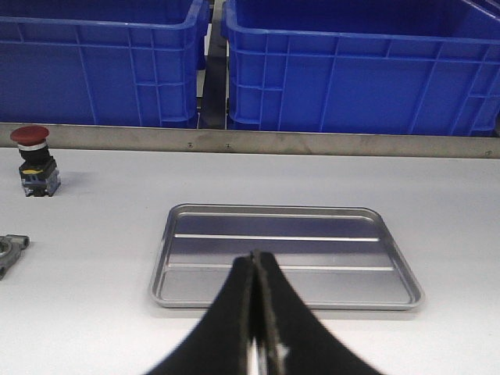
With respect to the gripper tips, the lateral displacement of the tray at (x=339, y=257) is 0.087 m right.
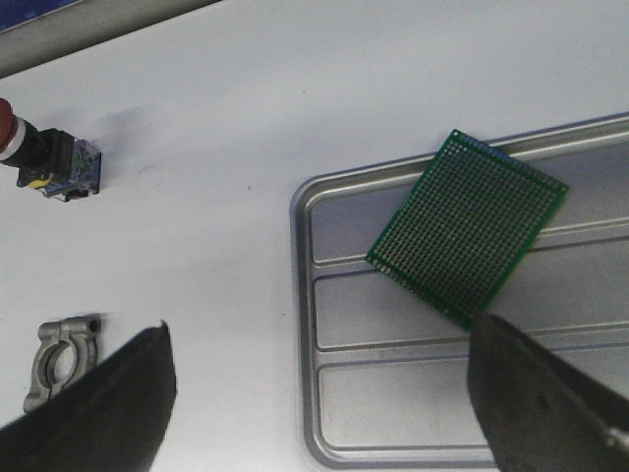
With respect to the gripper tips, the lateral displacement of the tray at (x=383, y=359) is 0.031 m right.
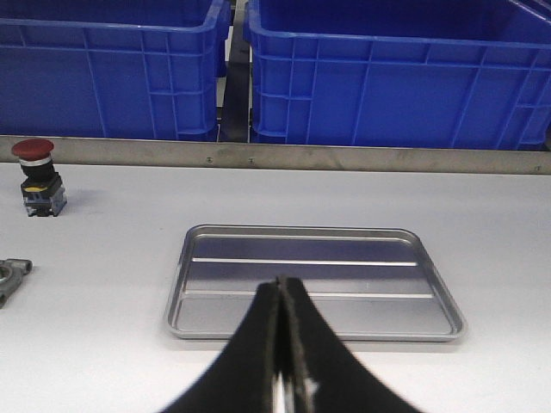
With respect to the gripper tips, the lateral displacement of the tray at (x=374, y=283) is 0.087 m right.
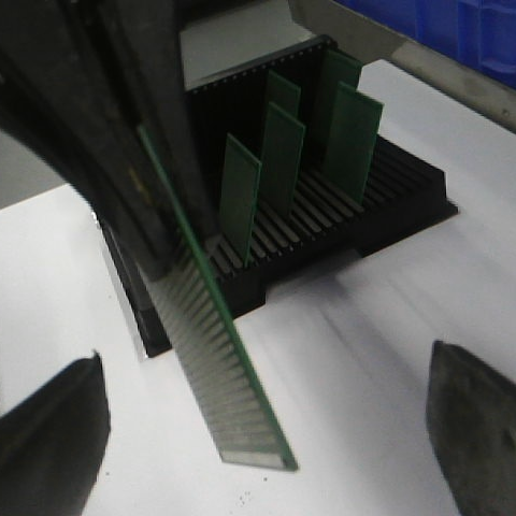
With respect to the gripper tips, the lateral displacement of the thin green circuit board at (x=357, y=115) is 0.070 m right.
